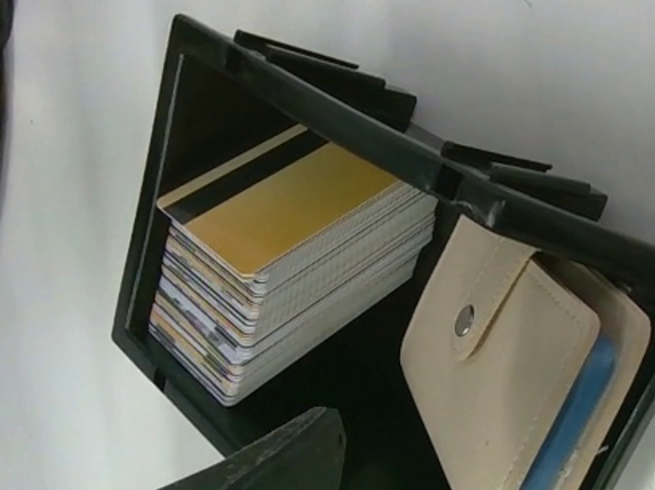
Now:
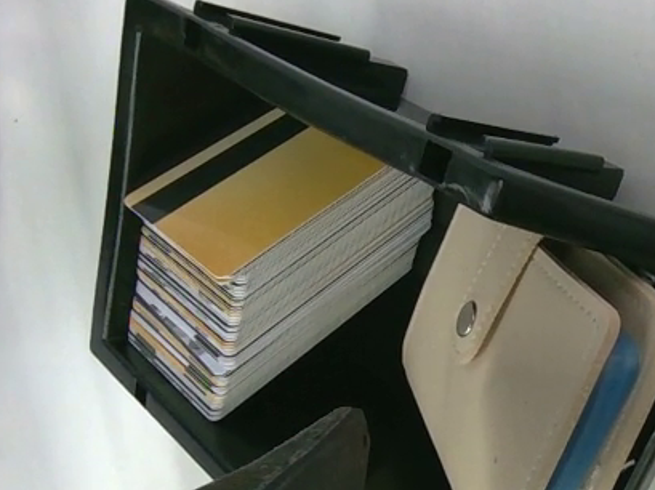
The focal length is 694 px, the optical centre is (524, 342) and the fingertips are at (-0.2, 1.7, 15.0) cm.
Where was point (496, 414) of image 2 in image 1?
[487, 403]
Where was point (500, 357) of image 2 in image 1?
[493, 355]
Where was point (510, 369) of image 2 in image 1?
[501, 365]
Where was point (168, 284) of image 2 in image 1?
[192, 280]
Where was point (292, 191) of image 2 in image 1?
[309, 201]
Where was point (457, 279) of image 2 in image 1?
[456, 285]
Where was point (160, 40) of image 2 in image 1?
[202, 63]
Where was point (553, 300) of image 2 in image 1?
[542, 305]
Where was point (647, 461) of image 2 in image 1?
[621, 449]
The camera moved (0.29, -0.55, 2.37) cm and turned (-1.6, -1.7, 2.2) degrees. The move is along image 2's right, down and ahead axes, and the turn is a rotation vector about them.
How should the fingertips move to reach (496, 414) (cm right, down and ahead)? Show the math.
In image 1: (487, 403)
Lens distortion: small
With the camera's turn undone = (487, 403) rotated by (1.6, 1.7, -2.2) degrees = (510, 384)
Disparity in y = 384 - 414 = -30 px
Pixels from centre = 384 - 342 = 42 px
Depth = (focal length · move down - pixels from centre · move ahead) / disparity = (694 · (-0.55) - 42 · 2.37) / (-30) = (-381.7 - 99.54) / (-30) = -481.24 / (-30) = 16.0 cm
Right of the camera = (x - centre x) · depth / focal length = (496 - 524) · 16.0 / 694 = -0.6 cm
Down from the camera = (y - centre y) · depth / focal length = (414 - 342) · 16.0 / 694 = 1.7 cm
Offset = (right, down, depth) - fingertips = (-0.6, 1.7, 16.0) - (-0.2, 1.7, 15.0) = (-0.4, 0.0, 1.0) cm
If I closed now, would that point be between the fingertips? maybe
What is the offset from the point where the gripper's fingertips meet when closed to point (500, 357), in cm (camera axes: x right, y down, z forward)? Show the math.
In image 1: (493, 355)
Lens distortion: small
With the camera's turn undone = (493, 355) rotated by (1.6, 1.7, -2.2) degrees = (514, 336)
Disparity in y = 336 - 357 = -21 px
Pixels from centre = 336 - 342 = -6 px
Depth = (focal length · move down - pixels from centre · move ahead) / disparity = (694 · (-0.55) - (-6) · 2.37) / (-21) = (-381.7 - (-14.22)) / (-21) = -367.48 / (-21) = 17.5 cm
Right of the camera = (x - centre x) · depth / focal length = (500 - 524) · 17.5 / 694 = -0.6 cm
Down from the camera = (y - centre y) · depth / focal length = (357 - 342) · 17.5 / 694 = 0.4 cm
Offset = (right, down, depth) - fingertips = (-0.6, 0.4, 17.5) - (-0.2, 1.7, 15.0) = (-0.4, -1.3, 2.5) cm
If I closed now, would that point be between the fingertips? no
